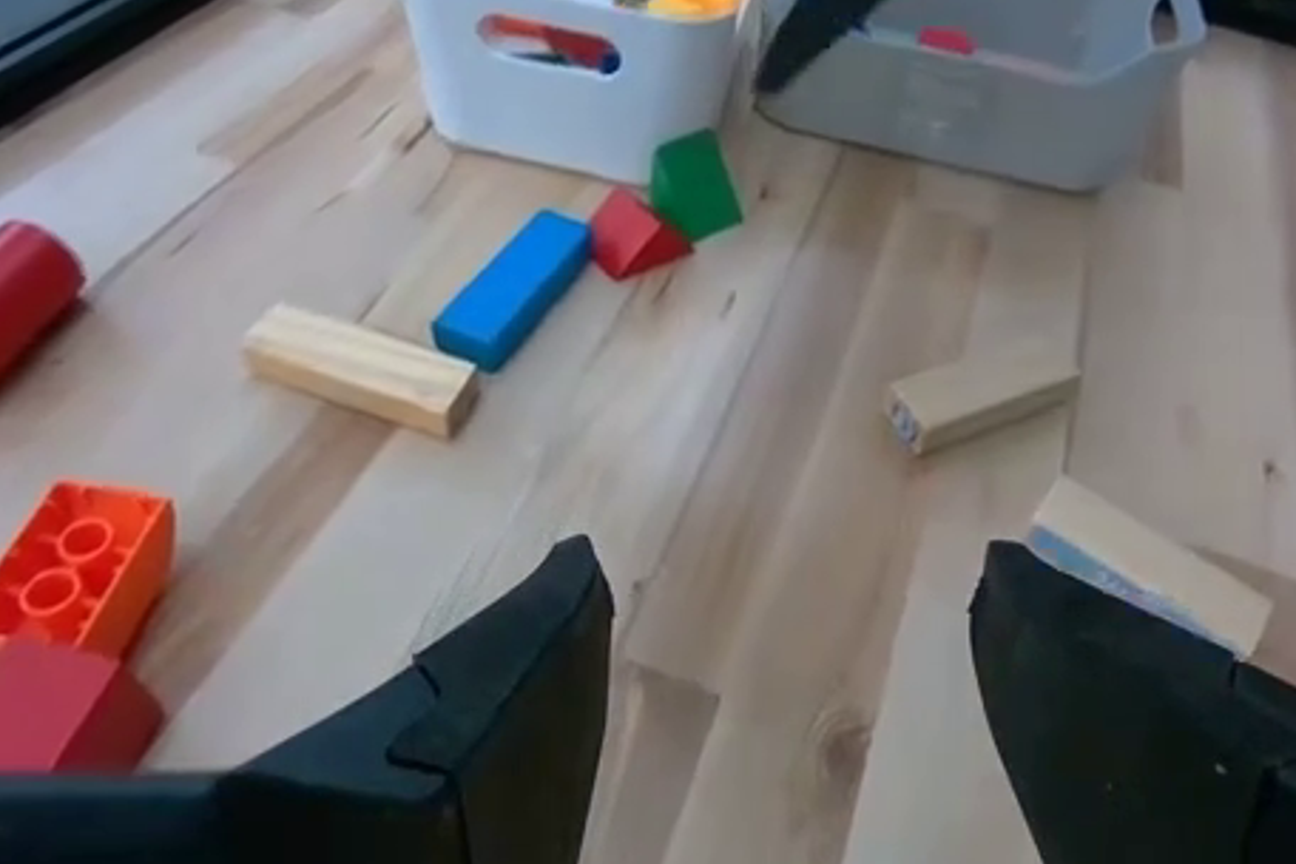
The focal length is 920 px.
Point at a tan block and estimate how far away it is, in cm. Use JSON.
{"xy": [359, 370], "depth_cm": 30.3}
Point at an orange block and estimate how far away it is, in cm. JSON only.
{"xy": [58, 564], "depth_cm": 24.7}
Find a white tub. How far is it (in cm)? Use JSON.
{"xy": [555, 29], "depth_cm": 37.2}
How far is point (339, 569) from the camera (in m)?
0.273
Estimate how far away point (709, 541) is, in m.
0.295
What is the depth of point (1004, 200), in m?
0.437
